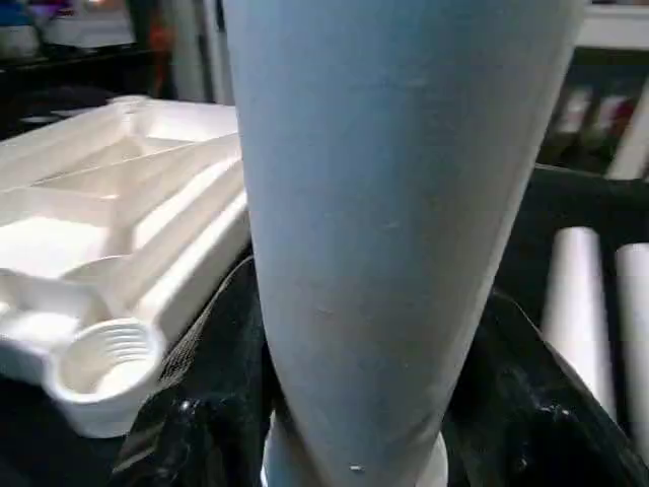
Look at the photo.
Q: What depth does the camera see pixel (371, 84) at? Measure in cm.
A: about 4.0 centimetres
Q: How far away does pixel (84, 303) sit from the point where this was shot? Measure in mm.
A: about 276 millimetres
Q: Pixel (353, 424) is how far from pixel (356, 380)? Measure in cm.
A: about 1.2 centimetres
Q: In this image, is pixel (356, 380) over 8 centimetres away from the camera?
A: no
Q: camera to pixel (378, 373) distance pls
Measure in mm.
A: about 61 millimetres
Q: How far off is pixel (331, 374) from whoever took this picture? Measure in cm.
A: about 6.3 centimetres
